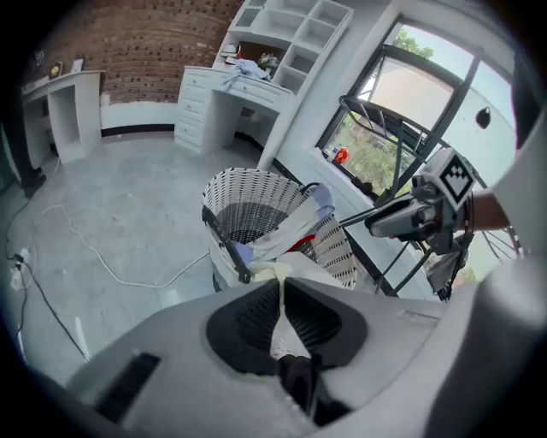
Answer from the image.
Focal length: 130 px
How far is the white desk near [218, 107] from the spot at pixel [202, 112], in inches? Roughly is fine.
6 inches
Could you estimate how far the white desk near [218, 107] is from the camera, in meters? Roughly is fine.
0.87 meters
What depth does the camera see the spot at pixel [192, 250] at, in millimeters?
516 millimeters
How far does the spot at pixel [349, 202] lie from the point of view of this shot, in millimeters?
999 millimeters
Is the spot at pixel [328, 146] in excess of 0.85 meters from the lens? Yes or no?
yes
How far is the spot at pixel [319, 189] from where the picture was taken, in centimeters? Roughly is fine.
41 centimeters
